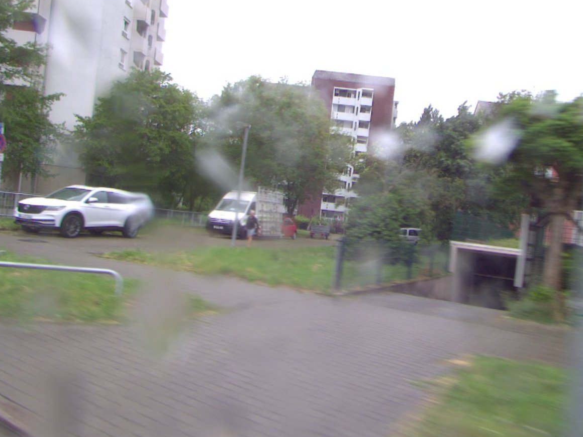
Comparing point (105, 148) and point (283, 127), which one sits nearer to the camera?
point (283, 127)

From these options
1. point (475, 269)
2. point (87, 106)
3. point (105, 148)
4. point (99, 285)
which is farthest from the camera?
point (87, 106)

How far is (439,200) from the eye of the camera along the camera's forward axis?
36359 mm

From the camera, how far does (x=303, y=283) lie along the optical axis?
10.2 metres

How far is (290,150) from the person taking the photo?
1267 inches

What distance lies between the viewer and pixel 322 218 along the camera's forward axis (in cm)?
7856

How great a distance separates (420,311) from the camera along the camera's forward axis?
28.7 ft

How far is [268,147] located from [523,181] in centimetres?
2561

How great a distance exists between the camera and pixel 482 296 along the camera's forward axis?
25.7 metres

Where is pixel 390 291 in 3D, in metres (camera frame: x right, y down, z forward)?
(2.50, 1.77, 12.33)

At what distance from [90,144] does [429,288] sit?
93.6ft

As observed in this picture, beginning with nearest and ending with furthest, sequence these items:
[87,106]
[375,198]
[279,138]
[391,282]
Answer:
[391,282], [375,198], [279,138], [87,106]

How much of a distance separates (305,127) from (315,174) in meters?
3.13

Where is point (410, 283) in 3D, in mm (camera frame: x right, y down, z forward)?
(3406, 1771, 13905)

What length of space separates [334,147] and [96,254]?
32.0 metres

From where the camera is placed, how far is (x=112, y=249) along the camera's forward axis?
1538 centimetres

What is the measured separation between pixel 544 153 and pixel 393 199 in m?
11.2

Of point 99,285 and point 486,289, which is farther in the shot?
point 486,289

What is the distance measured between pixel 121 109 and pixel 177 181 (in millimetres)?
7448

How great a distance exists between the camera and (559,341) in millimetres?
6938

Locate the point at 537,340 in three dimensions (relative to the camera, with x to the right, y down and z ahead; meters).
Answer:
(3.58, 1.71, 6.89)

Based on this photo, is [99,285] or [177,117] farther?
[177,117]

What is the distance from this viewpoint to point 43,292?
6541mm
